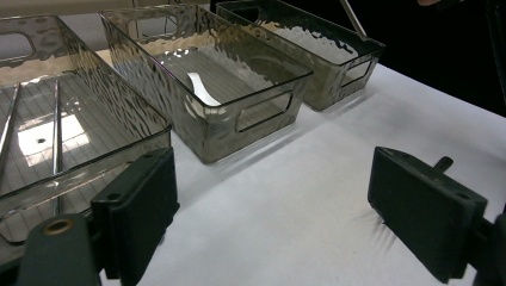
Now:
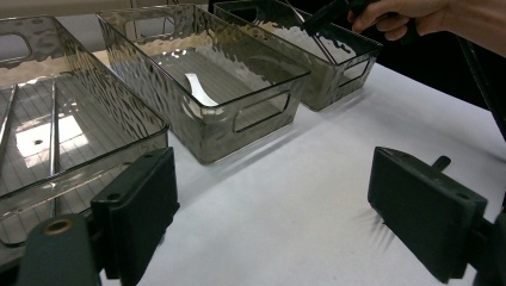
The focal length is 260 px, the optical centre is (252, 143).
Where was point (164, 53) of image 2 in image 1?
[166, 52]
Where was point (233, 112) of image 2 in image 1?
[235, 112]
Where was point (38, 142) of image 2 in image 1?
[41, 141]
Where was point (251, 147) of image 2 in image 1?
[253, 146]
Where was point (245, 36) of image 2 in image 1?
[247, 36]
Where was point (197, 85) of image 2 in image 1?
[199, 84]
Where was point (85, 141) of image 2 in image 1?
[87, 140]
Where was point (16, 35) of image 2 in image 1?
[19, 33]
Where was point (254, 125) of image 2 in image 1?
[257, 125]
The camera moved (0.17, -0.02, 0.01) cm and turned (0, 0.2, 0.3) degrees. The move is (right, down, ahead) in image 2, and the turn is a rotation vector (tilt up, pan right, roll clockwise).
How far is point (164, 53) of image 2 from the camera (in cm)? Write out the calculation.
Same point in image 1: (166, 52)
Lens distortion: small
Without the rotation = (166, 52) rotated by (0, -0.2, -0.3) degrees = (165, 52)
Parallax in x = 165 − 164 = 1 px, too small to triangulate
Depth by eye ≈ 44.2 cm
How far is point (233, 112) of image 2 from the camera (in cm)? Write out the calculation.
Same point in image 1: (235, 112)
Lens distortion: small
Without the rotation = (235, 112) rotated by (0, -0.2, -0.3) degrees = (234, 112)
Parallax in x = 234 − 233 = 1 px, too small to triangulate
Depth by eye ≈ 24.7 cm
